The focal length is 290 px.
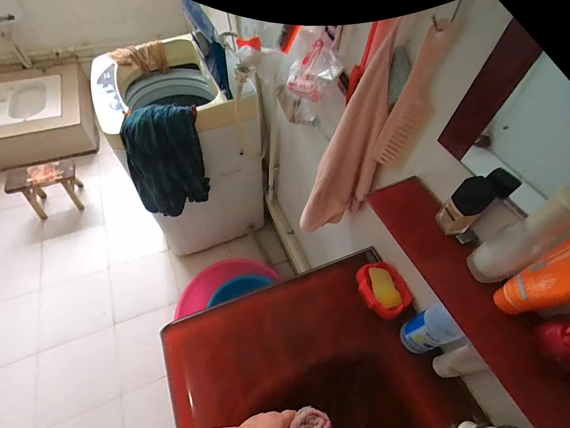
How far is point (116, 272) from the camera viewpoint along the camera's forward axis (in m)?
1.555

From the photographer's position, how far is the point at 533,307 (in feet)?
1.065

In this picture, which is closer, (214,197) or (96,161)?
(214,197)

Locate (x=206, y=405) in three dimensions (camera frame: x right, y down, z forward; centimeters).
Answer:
(-15.0, 36.6, 54.8)

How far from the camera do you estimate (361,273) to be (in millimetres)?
657

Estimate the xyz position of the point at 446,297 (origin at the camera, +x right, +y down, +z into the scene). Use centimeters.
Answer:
(25.6, 13.3, 45.5)

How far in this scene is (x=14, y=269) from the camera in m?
1.542

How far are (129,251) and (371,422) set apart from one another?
58.91 inches

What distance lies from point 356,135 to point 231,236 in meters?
1.132

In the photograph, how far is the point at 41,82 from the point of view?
6.770 ft

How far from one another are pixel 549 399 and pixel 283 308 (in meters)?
0.436

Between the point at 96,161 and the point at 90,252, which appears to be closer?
the point at 90,252

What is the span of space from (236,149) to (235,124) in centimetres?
12.2

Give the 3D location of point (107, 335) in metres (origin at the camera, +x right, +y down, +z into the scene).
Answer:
(-0.844, 0.579, 1.365)

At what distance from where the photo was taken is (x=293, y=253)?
1.383 m

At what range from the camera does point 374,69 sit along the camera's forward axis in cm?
46.5

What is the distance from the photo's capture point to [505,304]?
0.360 metres

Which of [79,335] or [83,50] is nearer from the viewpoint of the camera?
[79,335]

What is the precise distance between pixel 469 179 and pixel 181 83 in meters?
1.153

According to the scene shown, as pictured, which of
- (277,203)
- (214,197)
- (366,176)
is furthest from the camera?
(277,203)

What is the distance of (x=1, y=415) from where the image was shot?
1.153 meters

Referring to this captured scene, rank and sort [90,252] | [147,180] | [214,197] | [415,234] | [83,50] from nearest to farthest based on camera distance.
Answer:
[415,234], [147,180], [214,197], [90,252], [83,50]

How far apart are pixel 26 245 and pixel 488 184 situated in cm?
213.9
